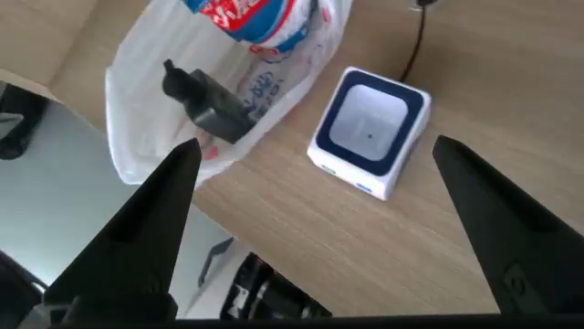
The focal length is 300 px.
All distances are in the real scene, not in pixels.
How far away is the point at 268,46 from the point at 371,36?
14.2cm

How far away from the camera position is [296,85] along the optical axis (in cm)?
40.4

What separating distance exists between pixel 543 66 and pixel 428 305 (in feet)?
0.947

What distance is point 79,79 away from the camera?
0.578 metres

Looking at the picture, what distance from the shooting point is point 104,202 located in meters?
1.587

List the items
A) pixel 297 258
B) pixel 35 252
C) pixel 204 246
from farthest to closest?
pixel 35 252
pixel 204 246
pixel 297 258

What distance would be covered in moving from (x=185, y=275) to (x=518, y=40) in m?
1.295

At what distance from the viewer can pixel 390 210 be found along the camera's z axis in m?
0.343

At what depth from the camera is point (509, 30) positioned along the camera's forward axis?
13.65 inches

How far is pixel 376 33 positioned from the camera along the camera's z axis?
0.400m

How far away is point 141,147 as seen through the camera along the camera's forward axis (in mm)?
387

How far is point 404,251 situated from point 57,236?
1958 mm

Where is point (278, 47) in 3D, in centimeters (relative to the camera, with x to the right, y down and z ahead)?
(-2.0, -16.4, 42.5)

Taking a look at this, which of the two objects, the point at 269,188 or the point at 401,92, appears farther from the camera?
the point at 269,188

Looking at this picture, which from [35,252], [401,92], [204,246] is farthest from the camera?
[35,252]

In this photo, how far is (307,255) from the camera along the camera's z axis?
1.191 ft

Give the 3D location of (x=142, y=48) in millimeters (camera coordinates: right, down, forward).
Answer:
(-171, -129, 338)

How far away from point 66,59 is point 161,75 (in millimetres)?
391

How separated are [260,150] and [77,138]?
5.976ft

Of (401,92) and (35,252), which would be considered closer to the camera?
(401,92)

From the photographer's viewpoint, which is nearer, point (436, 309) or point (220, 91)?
point (436, 309)

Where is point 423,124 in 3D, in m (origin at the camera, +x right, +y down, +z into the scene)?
(0.143, -0.041, 0.326)

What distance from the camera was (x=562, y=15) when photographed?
333 millimetres
